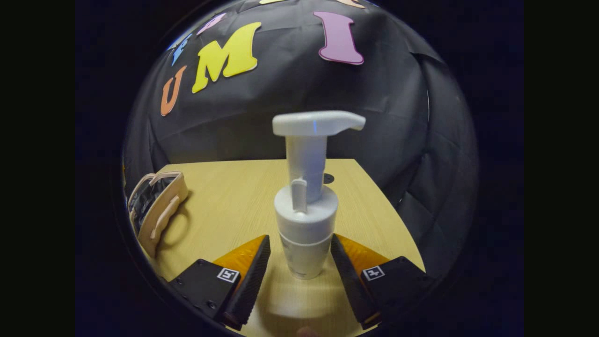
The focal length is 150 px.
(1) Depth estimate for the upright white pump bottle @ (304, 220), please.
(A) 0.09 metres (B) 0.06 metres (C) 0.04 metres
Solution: (A)
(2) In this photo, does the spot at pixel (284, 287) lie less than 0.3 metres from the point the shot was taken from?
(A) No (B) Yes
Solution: (B)
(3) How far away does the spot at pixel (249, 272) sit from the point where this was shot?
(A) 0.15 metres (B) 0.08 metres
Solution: (B)
